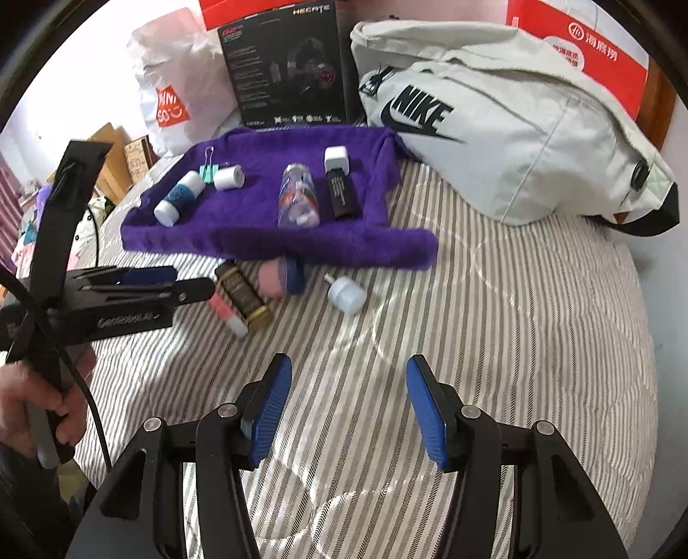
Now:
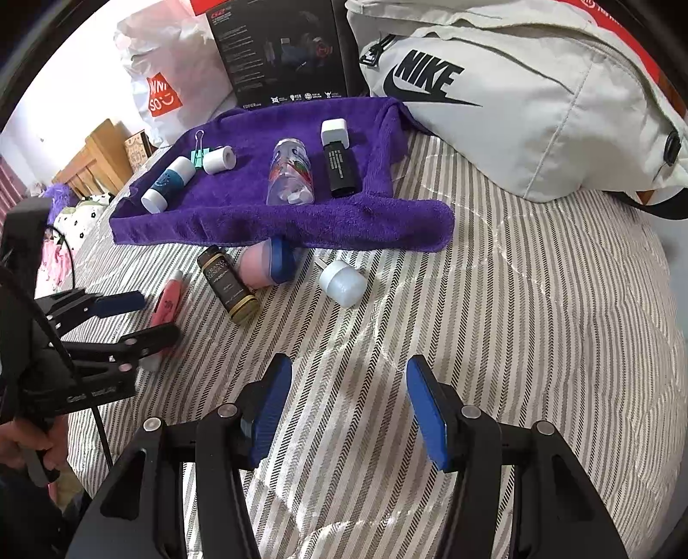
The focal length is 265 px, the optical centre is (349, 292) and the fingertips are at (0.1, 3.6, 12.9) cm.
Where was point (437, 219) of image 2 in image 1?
[425, 245]
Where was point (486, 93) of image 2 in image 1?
[472, 132]
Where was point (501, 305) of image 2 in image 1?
[476, 315]
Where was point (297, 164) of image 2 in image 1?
[305, 190]
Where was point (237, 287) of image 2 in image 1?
[253, 297]
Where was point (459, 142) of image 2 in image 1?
[446, 171]
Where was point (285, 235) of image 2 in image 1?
[297, 254]
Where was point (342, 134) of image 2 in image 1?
[344, 162]
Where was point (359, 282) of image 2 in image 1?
[361, 295]
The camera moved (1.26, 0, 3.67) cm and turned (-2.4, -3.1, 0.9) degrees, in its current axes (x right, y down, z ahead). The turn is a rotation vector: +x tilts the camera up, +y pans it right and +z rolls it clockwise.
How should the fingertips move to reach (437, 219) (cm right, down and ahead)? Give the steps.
In image 1: (425, 245)
Lens distortion: too large to triangulate
Depth by eye ≈ 15.3 cm
Right of the camera ≈ 5.4 cm
Down from the camera ≈ -4.5 cm
Offset = (right, down, depth) - fingertips = (5.4, -4.5, 15.3) - (0.1, 3.6, 12.9) = (5.3, -8.1, 2.4) cm
Between the fingers? no
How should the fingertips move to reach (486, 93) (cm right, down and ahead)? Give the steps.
In image 1: (472, 132)
Lens distortion: too large to triangulate
Depth by eye ≈ 14.4 cm
Right of the camera ≈ 10.9 cm
Down from the camera ≈ -15.8 cm
Offset = (right, down, depth) - fingertips = (10.9, -15.8, 14.4) - (0.1, 3.6, 12.9) = (10.8, -19.4, 1.5) cm
Between the fingers? no
